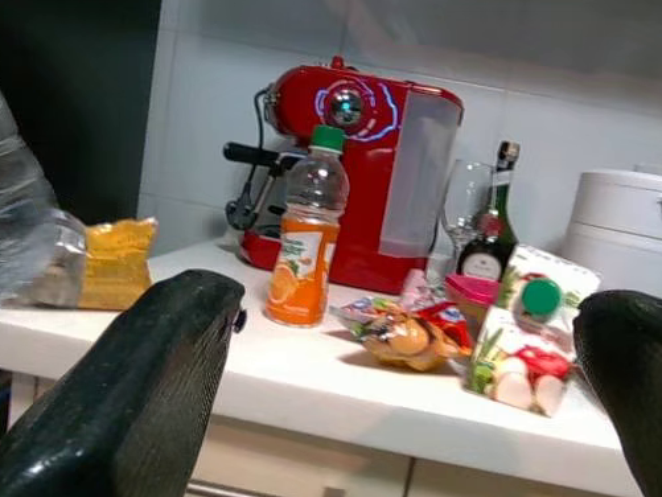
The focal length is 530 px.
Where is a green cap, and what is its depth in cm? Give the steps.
Position in the image: (328, 138)
Edges: (312, 134), (342, 142)
Apparent size = sqrt((342 - 312)^2 + (142 - 134)^2) = 31 px
True size: about 3.0 cm
Distance from the camera = focal length * true size / apparent size = 530 * 3.0 / 31 = 51.3 cm
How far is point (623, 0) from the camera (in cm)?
86.6
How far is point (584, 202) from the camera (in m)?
0.729
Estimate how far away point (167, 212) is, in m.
0.922
